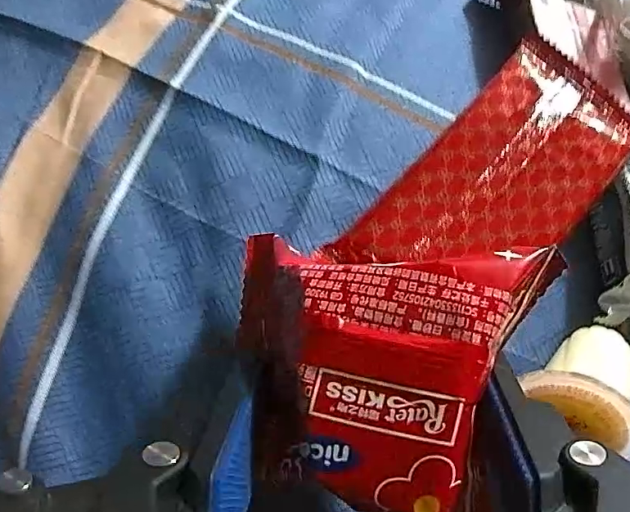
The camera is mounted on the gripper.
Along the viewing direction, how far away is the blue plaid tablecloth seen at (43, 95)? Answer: about 16.0 cm
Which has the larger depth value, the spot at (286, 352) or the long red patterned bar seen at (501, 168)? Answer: the long red patterned bar seen at (501, 168)
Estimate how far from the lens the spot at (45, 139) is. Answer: about 15.6 cm
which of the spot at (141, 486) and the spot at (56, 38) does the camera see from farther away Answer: the spot at (56, 38)
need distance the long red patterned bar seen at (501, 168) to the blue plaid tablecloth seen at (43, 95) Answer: about 16.5 cm
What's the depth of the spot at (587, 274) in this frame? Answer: about 16.7 cm
